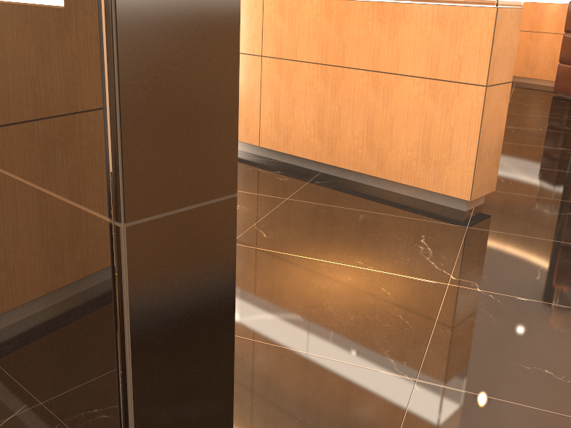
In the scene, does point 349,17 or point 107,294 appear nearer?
point 107,294

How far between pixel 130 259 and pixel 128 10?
24.3 inches

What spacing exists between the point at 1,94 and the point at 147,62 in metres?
0.38

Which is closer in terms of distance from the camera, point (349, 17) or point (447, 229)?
point (447, 229)

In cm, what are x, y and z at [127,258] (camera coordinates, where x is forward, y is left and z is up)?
(165, 41, -11)

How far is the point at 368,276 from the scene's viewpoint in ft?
11.8

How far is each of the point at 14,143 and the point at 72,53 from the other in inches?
9.5

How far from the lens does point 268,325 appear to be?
3.04 metres

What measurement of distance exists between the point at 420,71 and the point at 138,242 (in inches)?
138

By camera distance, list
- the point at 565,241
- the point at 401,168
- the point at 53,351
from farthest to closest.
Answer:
the point at 401,168
the point at 565,241
the point at 53,351

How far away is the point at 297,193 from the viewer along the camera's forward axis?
197 inches

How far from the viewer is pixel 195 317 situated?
1.89 metres

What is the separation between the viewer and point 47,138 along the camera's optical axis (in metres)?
1.39

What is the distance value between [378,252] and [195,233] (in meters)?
2.30

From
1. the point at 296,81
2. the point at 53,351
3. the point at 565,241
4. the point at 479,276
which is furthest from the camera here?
the point at 296,81

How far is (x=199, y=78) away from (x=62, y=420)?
940 millimetres

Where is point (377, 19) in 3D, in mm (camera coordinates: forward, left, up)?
(4835, -699, 1470)

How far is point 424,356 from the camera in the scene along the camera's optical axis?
2838 mm

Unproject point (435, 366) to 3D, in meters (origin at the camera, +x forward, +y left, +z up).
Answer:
(2.77, -0.65, -0.66)

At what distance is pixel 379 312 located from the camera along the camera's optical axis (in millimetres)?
3214

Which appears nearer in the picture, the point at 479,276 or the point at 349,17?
the point at 479,276

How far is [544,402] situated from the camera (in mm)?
2559

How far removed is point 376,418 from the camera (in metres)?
2.42
